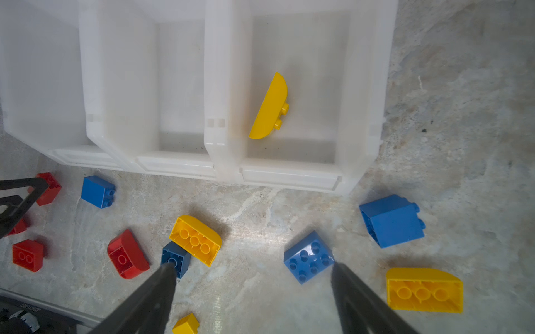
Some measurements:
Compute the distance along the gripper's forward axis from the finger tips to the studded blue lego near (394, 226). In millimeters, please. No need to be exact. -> around 74mm
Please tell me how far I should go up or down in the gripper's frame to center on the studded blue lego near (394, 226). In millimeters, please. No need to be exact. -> 39mm down
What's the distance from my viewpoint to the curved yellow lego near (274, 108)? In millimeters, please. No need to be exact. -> around 182mm
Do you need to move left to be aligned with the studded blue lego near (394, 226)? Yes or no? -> no
